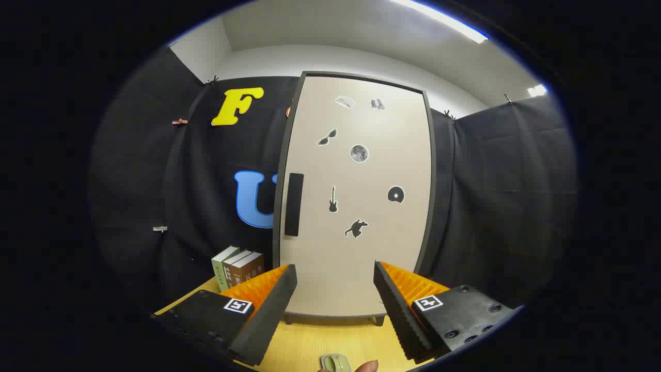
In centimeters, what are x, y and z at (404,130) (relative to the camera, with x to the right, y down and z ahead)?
(16.9, -17.2, 36.1)

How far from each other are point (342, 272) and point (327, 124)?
15.16 inches

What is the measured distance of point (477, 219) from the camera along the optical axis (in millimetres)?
685

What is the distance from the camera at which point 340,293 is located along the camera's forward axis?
354 mm

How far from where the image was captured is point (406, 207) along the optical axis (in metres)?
0.36

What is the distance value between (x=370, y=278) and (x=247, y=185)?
680mm

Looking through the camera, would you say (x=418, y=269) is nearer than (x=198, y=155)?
Yes

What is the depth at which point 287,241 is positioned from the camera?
0.34m

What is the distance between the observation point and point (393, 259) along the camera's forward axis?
1.187 ft

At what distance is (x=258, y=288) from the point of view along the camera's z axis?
3.90 inches

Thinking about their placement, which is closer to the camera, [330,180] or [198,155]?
[330,180]

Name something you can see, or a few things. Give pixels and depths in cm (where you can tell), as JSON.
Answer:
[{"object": "yellow wooden table", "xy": [304, 343]}, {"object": "closed beige cabinet door", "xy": [356, 196], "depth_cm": 35.3}]

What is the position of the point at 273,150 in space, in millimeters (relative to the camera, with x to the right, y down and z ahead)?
(-283, -228, 733)

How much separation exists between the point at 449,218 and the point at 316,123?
1021mm

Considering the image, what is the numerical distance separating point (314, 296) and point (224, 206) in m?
0.67

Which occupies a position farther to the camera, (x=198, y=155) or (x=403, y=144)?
(x=198, y=155)

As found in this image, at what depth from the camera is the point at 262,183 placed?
29.01 inches

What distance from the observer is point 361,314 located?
1.185 ft
